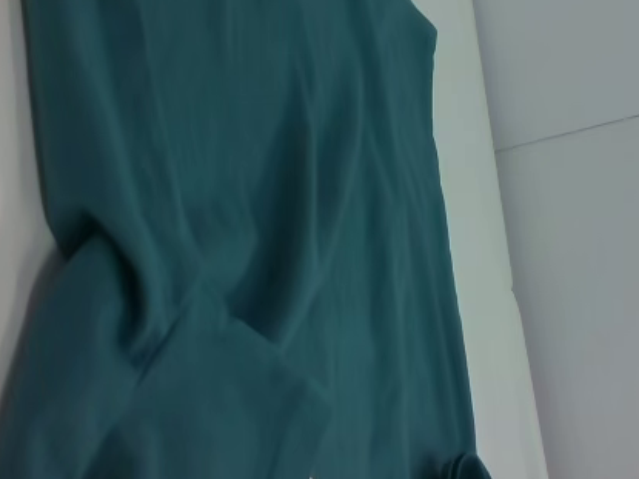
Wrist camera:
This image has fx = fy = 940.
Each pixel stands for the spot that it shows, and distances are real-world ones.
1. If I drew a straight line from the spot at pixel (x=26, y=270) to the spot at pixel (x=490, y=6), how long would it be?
~99.1 centimetres
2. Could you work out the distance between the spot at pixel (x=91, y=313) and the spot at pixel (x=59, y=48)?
~7.9 centimetres
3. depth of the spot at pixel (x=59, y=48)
~26.6 centimetres
